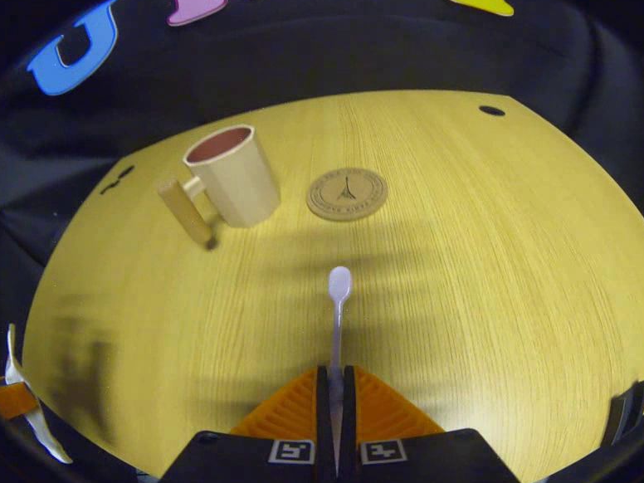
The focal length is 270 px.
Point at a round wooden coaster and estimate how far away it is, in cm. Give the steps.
Pixel: (347, 192)
Edge pixels: (308, 194), (387, 194)
Size in the image = 387 − 308 = 79 px
Real size ≈ 8.7 cm
Distance = focal length × real size / size in the image = 270 × 8.7 / 79 = 29.7 cm
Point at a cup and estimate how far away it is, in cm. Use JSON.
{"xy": [226, 161], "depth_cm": 20.7}
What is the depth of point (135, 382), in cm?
18.7
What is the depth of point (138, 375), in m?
0.193
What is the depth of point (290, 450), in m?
0.060
